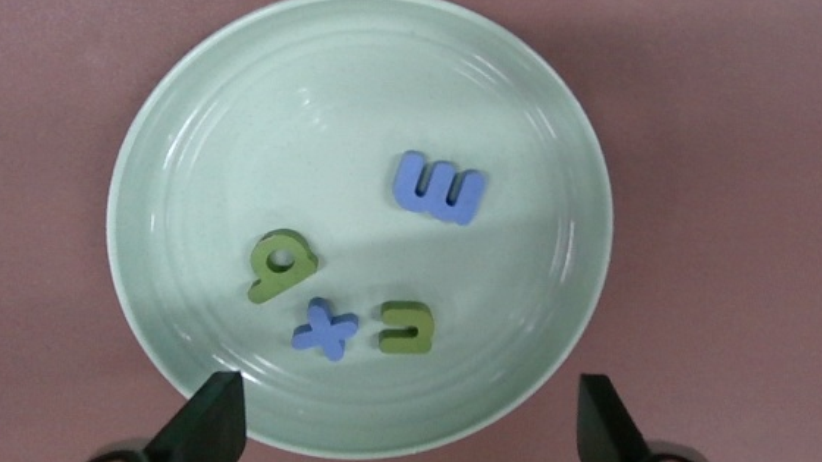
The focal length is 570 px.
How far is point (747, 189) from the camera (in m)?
0.28
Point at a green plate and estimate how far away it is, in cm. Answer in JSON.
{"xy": [193, 141], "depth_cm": 22.3}
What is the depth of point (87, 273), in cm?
23.9
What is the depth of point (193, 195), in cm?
23.1
